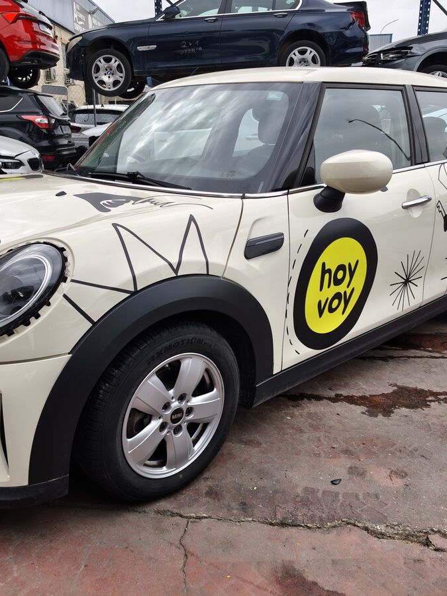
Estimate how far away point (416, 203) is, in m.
2.288
